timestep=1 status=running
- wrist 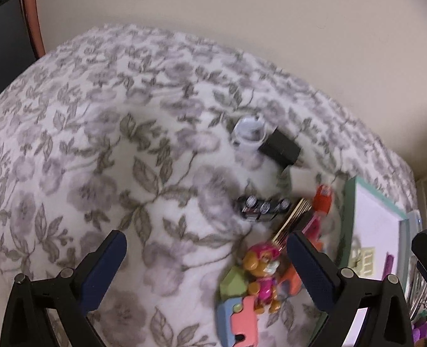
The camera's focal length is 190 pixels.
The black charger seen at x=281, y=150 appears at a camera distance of 25.9 centimetres.
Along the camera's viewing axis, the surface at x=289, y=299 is 18.9 centimetres out.
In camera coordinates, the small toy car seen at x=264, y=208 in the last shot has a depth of 21.1 centimetres.
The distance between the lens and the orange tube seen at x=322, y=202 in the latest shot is 24.1 centimetres.
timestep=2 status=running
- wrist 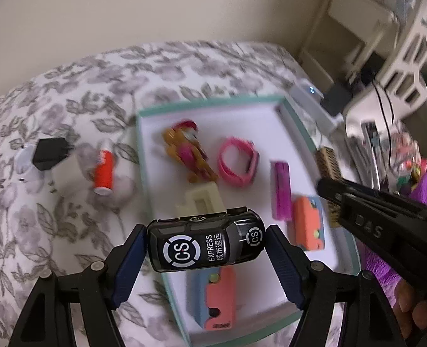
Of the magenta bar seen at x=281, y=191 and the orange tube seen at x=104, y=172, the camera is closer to the orange tube.
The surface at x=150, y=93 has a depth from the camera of 28.4 centimetres.
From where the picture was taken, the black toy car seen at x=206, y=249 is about 9.5 centimetres away.
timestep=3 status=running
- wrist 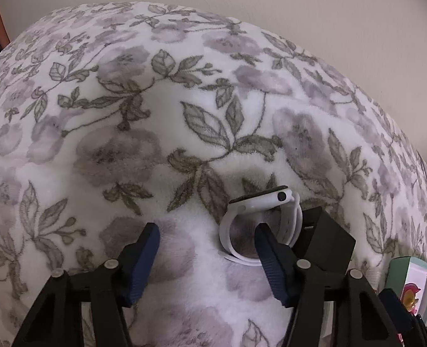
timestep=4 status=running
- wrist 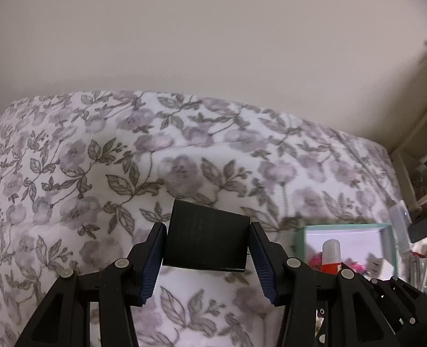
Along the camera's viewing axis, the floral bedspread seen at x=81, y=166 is 27.0 centimetres out.
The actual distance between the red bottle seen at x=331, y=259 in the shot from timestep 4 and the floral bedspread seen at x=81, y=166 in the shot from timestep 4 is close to 36.8 centimetres.
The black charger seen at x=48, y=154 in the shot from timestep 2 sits 18.8 centimetres from the camera.
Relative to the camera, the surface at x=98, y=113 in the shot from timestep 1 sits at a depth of 26.8 centimetres.
